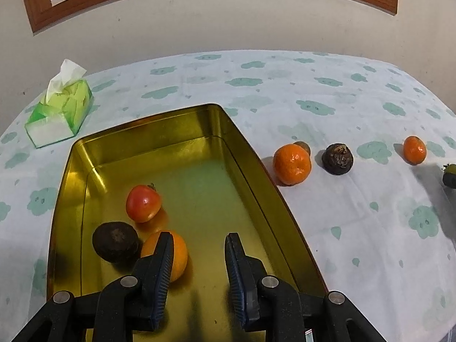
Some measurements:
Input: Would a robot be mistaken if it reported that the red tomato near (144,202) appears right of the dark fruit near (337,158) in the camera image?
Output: yes
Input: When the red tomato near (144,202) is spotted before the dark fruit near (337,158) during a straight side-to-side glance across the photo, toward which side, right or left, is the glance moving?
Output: right
